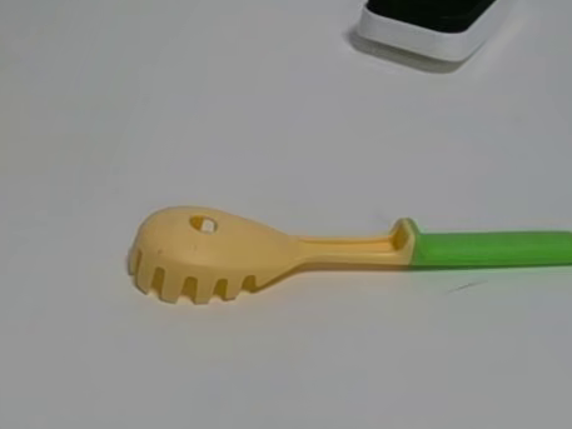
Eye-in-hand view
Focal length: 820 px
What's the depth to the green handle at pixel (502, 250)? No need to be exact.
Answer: 32 cm
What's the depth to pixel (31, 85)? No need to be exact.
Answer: 39 cm
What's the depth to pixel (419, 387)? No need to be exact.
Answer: 26 cm
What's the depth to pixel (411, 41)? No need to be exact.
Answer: 44 cm
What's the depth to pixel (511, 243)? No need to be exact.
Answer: 32 cm
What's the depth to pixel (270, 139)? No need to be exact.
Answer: 38 cm
